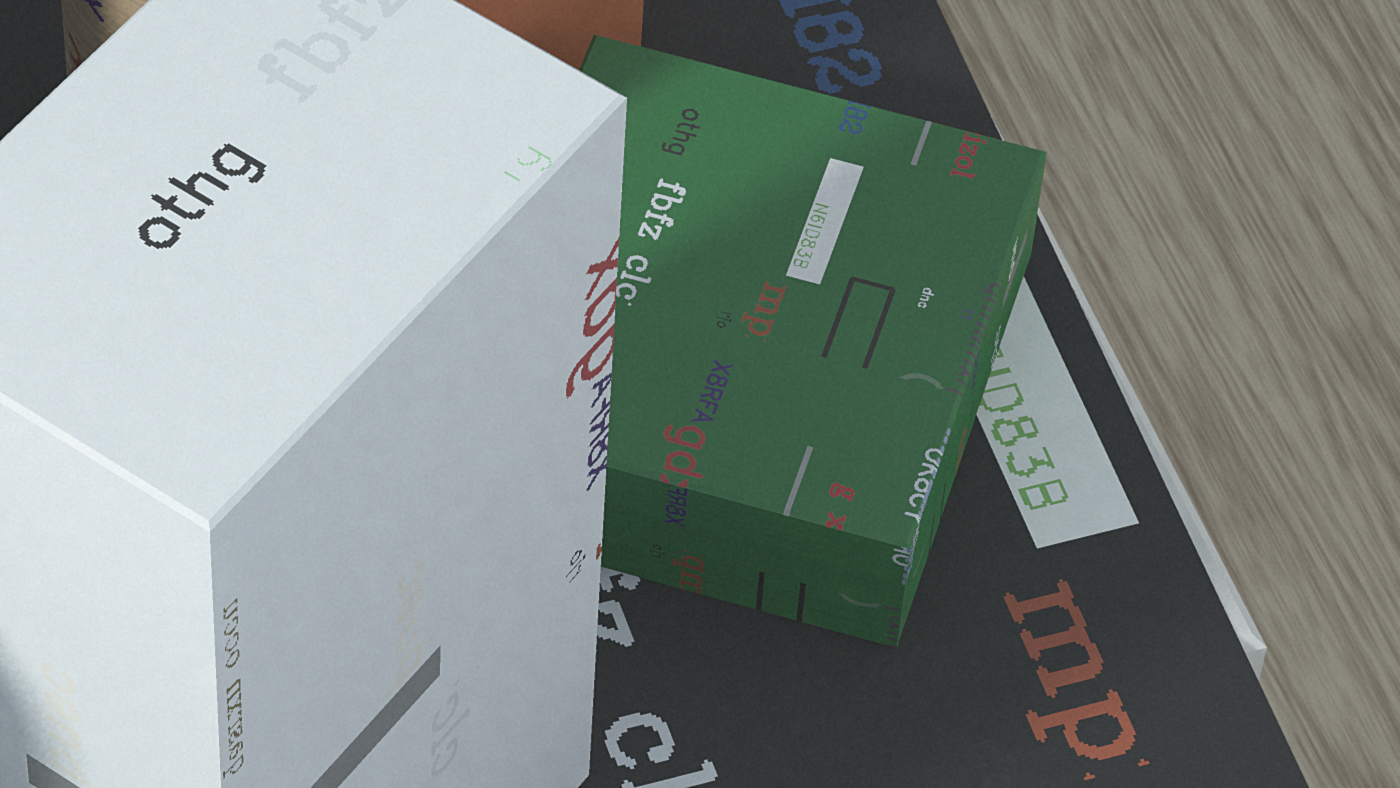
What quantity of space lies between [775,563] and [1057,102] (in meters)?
1.199

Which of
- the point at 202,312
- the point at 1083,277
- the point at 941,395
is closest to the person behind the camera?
the point at 202,312

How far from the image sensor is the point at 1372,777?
72.08 inches

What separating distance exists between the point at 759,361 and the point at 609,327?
10.9 cm

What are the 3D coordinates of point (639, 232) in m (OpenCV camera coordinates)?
(-0.010, -0.026, 0.849)

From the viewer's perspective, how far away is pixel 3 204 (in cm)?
67.4

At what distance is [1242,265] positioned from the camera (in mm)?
1968

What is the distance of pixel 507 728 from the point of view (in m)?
0.775

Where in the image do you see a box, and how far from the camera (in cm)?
[798, 335], 83.8 cm

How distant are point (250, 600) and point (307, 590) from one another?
0.016 meters

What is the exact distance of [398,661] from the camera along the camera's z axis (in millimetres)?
723

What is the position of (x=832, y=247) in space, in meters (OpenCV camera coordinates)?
(0.021, -0.024, 0.849)

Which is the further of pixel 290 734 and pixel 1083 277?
pixel 1083 277

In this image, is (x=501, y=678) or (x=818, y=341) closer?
(x=501, y=678)

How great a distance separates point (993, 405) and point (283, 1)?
206 millimetres

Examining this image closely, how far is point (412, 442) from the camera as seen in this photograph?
687mm

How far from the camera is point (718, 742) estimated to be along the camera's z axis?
2.704ft

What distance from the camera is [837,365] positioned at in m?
0.834
